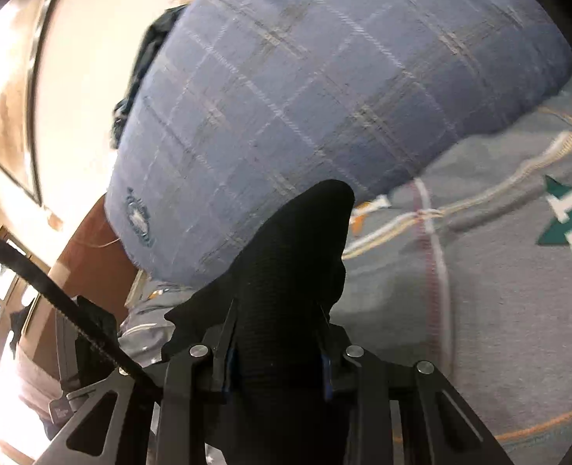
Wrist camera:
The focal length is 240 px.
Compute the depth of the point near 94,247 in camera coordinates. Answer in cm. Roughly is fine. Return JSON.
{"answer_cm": 70}

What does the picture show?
A gripper holds up a piece of black cloth over a bed with a blue plaid pillow and a grey patterned sheet.

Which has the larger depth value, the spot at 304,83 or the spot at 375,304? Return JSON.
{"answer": "spot at 304,83"}

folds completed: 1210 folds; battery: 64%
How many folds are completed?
1210 folds have been completed.

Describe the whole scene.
The view is tilted, showing a bed with a grey sheet that has stripes and a green star shape on it. A large blue plaid pillow lies across the upper part, and a black cloth hangs in front, between dark gripper fingers at the bottom. Brown and pale surfaces are visible on the left.

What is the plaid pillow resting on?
A grey patterned sheet

